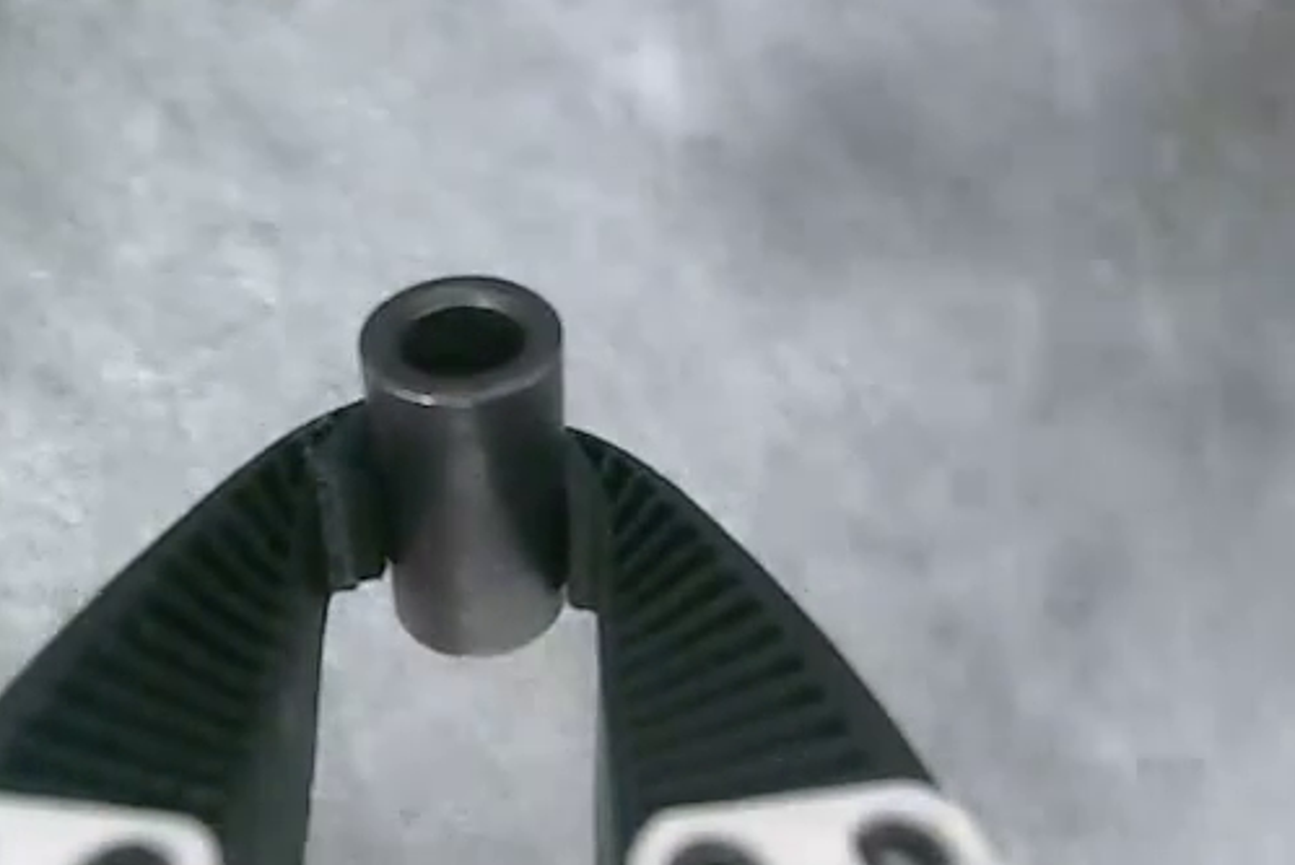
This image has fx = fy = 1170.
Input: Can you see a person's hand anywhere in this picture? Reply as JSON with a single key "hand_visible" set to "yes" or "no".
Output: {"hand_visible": "no"}
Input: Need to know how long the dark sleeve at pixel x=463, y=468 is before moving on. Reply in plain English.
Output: close to 4.1 centimetres
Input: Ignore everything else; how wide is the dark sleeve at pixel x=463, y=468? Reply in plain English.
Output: About 1.9 centimetres across.
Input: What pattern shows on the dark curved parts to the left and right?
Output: rows of parallel ribs
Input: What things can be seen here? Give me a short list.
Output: metal tube, two gripper fingers, white mounts, grey surface
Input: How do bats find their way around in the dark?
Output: Many bats use echolocation, making high-pitched calls and listening for the echoes.
